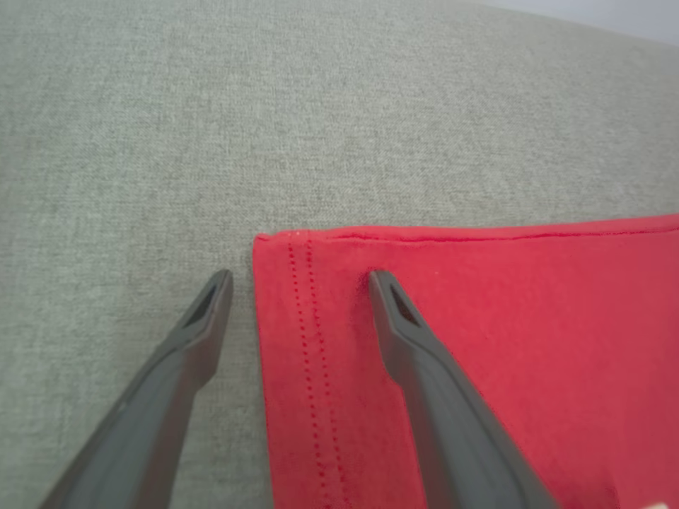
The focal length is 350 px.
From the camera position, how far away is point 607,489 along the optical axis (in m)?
0.104

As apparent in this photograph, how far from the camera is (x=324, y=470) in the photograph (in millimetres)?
88

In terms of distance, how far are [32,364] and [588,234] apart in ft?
0.607

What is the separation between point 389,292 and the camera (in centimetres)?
9.4

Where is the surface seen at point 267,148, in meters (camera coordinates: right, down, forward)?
(-0.026, -0.038, 0.121)

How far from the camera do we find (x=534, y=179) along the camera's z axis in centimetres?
14.4

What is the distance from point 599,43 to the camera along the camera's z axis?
221 mm

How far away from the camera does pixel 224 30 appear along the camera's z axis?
0.145m

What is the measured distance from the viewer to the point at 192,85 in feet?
0.414

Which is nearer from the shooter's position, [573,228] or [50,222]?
[50,222]

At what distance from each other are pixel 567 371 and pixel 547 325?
0.047 feet

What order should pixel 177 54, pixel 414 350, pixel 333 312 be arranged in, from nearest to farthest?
pixel 414 350 < pixel 333 312 < pixel 177 54

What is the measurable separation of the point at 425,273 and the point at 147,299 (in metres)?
0.085

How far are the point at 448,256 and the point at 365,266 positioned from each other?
0.095 ft

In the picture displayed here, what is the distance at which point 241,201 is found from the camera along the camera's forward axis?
4.34 inches

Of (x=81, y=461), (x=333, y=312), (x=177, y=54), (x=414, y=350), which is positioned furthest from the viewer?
(x=177, y=54)

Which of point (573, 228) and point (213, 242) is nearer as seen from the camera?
point (213, 242)

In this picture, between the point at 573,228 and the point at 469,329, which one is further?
the point at 573,228

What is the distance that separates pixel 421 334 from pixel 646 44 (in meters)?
0.298

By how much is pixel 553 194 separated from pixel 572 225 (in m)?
0.015

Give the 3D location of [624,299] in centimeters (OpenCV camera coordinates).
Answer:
(9.9, 1.6, 12.9)

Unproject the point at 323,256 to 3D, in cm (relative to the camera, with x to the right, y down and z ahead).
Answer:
(-0.5, 0.1, 10.8)

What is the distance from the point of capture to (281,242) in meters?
0.107
